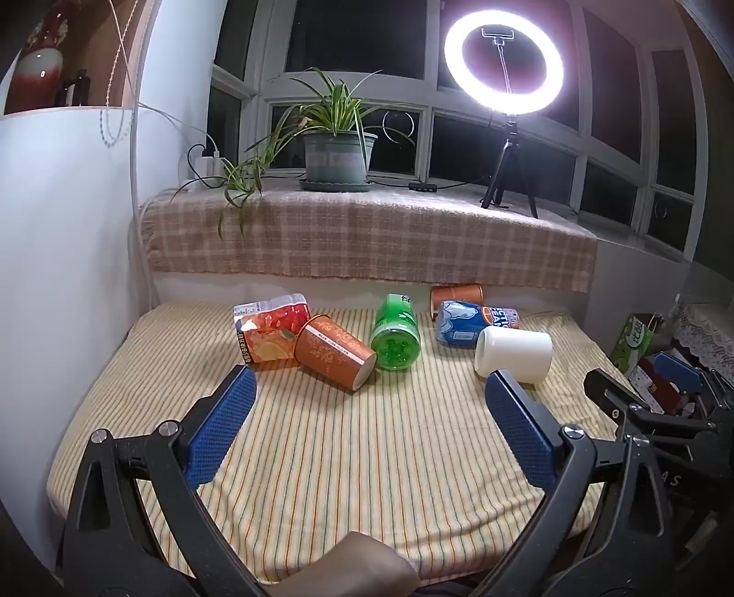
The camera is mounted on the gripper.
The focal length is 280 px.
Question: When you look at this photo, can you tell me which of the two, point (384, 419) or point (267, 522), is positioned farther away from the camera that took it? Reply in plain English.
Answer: Between point (384, 419) and point (267, 522), the one lying at greater depth is point (384, 419).

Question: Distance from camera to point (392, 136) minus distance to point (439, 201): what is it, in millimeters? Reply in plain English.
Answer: Measured from the camera, point (392, 136) sits behind point (439, 201) by 592 mm.

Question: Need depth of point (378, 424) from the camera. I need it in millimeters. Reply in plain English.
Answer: Point (378, 424) has a depth from the camera of 281 mm.

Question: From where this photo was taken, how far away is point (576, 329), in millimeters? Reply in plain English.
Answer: In this image, the depth of point (576, 329) is roughly 461 mm.

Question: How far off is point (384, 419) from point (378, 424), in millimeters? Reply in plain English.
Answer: A string stretched from point (378, 424) to point (384, 419) would measure 10 mm.

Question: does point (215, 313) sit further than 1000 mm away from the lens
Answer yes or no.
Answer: no

